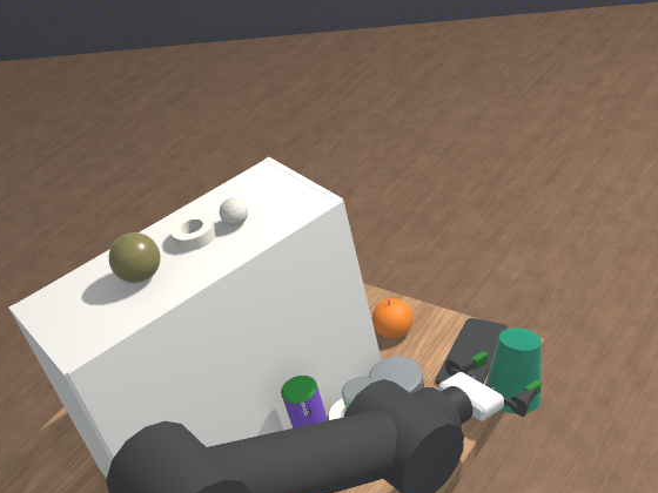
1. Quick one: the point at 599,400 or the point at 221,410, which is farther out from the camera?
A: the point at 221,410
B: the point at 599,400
B
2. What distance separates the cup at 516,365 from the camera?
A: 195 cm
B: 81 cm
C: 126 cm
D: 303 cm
C
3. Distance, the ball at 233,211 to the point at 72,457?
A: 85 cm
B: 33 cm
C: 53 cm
C
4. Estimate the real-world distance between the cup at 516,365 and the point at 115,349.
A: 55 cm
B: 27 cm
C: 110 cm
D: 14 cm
A
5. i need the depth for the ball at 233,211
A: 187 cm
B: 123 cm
B
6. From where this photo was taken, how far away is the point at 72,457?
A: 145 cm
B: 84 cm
A
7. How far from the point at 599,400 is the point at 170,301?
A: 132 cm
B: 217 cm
A
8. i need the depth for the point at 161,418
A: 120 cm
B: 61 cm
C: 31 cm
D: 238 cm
A
